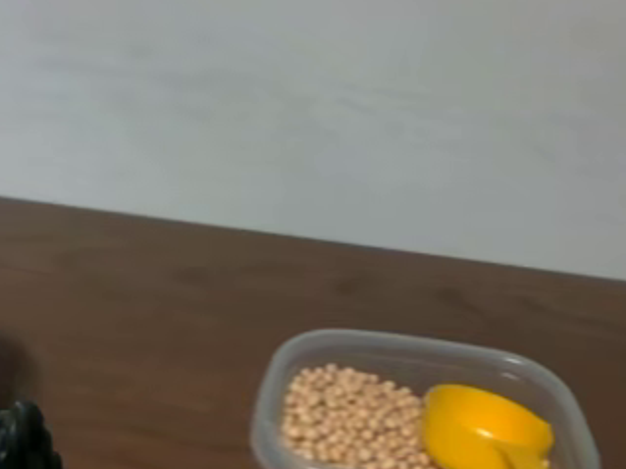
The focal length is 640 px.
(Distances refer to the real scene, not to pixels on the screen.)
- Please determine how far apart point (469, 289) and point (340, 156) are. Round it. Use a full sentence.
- Measured in 3D, the distance from point (469, 289) to point (340, 156) is 18 cm.
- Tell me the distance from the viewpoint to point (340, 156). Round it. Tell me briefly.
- Along the camera's viewing axis, point (340, 156) is 61 cm out.
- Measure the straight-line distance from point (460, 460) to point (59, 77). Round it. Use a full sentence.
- The direct distance between point (460, 460) and point (59, 77) works out to 50 cm.
